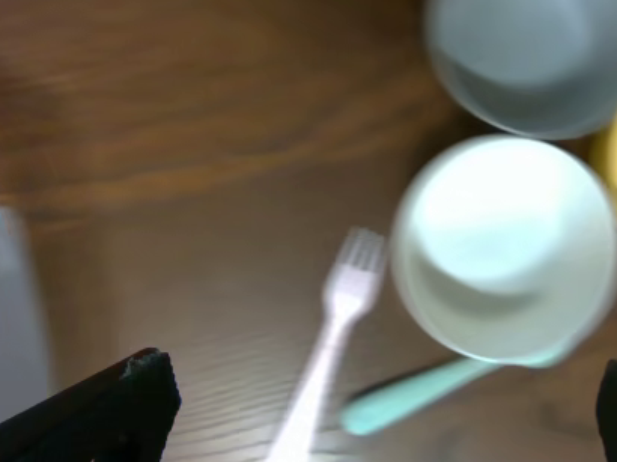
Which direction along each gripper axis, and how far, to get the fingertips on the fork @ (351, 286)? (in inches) 0.7 in left, 3.4 in down, 6.8 in forward.
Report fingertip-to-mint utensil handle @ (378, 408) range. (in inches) 8.7 in.
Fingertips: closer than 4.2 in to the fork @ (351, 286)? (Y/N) N.
